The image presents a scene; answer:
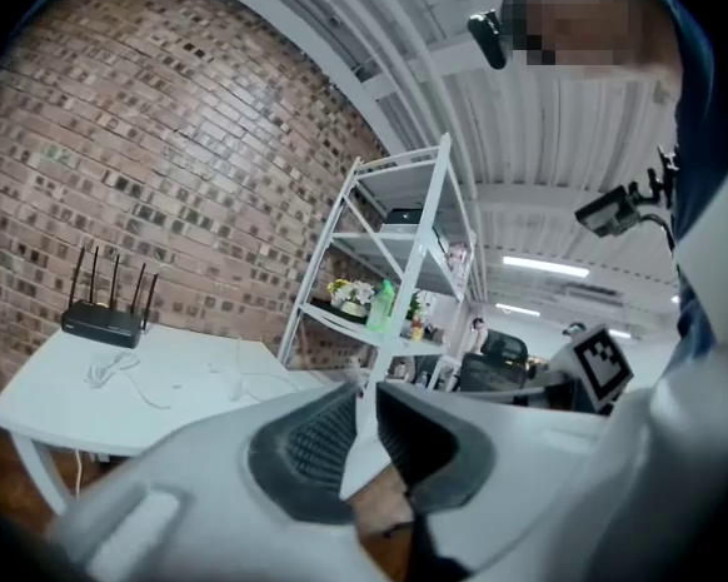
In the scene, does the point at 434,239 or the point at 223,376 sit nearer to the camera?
the point at 223,376

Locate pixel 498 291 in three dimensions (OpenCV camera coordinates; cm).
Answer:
(322.8, 0.1, 399.8)

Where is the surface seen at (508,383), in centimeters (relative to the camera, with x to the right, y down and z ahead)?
(78.2, 49.8, 81.6)

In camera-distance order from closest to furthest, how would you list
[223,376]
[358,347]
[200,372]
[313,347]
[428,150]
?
[200,372], [223,376], [428,150], [313,347], [358,347]

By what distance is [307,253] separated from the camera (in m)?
0.99

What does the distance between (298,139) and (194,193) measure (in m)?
0.57

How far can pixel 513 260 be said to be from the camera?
85.30 inches

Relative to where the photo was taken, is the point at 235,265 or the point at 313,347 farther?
the point at 313,347

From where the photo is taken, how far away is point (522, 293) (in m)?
3.73

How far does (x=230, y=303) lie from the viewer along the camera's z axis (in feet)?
2.39

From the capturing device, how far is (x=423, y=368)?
1.80 meters

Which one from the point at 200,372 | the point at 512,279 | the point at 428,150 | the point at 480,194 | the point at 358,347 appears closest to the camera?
the point at 200,372

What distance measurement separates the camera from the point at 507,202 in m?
1.63

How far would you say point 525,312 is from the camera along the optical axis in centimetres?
374.6

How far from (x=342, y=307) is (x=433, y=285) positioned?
0.68 m

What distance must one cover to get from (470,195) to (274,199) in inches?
73.97

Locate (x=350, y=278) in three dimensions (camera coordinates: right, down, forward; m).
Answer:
(-0.090, -0.087, 1.291)

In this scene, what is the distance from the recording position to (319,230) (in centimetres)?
101.9

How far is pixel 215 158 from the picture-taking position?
541 millimetres

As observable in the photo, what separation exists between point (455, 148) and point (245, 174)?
184.0cm

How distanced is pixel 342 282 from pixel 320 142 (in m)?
0.81

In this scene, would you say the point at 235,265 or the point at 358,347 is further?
the point at 358,347

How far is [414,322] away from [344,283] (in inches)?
16.88
